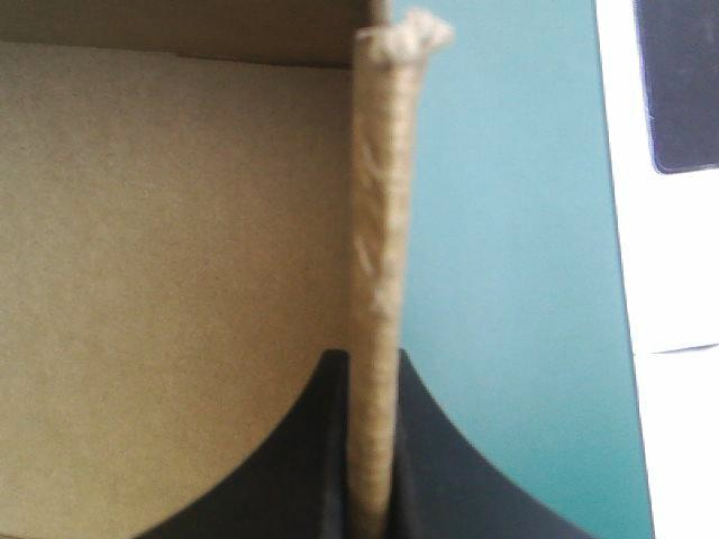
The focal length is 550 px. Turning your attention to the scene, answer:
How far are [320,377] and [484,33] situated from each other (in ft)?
0.612

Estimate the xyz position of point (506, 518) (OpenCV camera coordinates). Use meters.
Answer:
(0.017, 0.031, 0.063)

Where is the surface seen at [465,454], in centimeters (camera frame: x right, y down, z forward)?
(1.5, 3.0, 8.0)

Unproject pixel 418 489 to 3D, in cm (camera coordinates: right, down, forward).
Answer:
(0.8, 3.1, 7.0)

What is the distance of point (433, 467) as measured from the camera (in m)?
0.075

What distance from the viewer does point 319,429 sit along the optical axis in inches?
3.36

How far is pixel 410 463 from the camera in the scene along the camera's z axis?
0.077 meters

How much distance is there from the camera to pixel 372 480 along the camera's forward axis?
0.083 meters

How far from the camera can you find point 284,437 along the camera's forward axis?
83mm

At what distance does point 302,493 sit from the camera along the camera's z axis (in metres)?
0.068

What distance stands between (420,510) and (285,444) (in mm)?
24

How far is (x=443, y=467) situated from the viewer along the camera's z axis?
0.248 ft

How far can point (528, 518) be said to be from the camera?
64 mm

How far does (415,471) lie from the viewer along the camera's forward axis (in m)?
0.074
